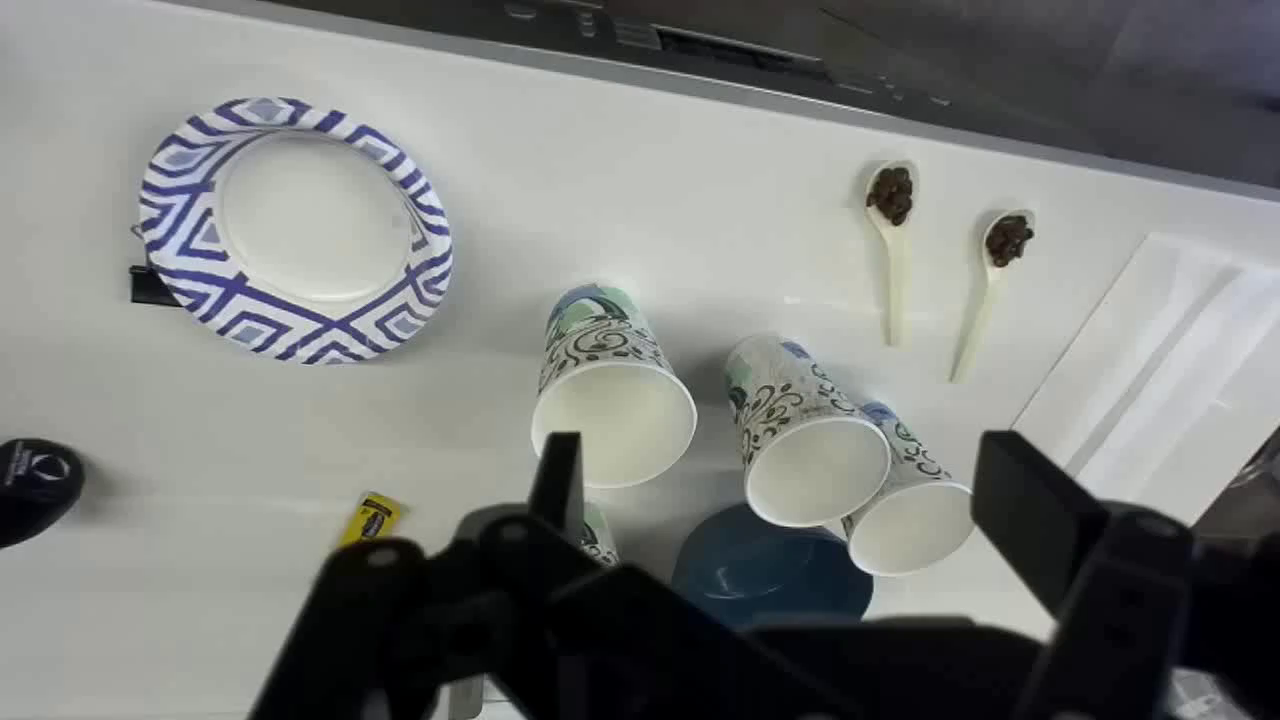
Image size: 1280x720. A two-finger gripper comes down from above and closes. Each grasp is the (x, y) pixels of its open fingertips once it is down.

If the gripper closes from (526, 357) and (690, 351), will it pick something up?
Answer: Yes

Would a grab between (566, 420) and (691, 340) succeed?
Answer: Yes

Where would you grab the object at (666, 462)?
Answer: [[574, 440], [693, 355]]

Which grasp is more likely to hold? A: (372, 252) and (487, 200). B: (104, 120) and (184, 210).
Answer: A

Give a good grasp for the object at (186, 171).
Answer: [[364, 281], [420, 341]]

